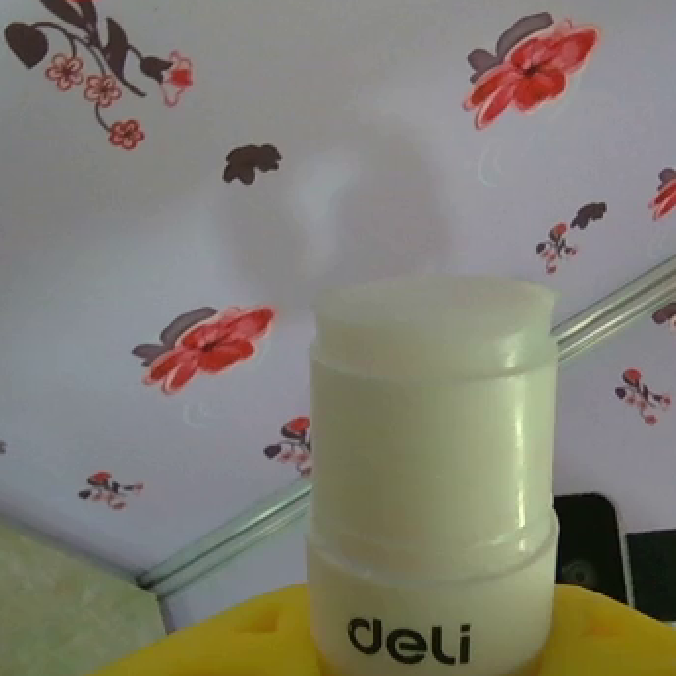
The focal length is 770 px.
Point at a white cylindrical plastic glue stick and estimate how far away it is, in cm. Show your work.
Position in the image: (431, 541)
Edge pixels: (309, 546), (555, 546)
Size in pixels = 555 − 309 = 246 px
Actual size ≈ 2.3 cm
Distance = focal length × actual size / size in pixels = 770 × 2.3 / 246 = 7.2 cm
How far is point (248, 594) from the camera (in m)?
0.846
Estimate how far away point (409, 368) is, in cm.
6.4
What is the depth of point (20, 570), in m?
0.614
